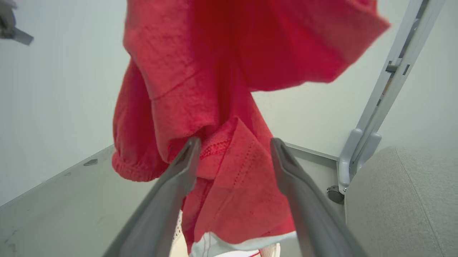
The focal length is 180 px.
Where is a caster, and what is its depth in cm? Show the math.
Position in the image: (336, 196)
Endpoints: (330, 187), (340, 203)
Size in pixels = sqrt((340 - 330)^2 + (203 - 187)^2) = 19 px
True size ≈ 6.9 cm
Depth = focal length * true size / size in pixels = 180 * 6.9 / 19 = 65.4 cm
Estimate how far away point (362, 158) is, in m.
0.72
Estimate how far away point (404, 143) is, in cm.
63.8
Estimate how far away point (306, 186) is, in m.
0.08
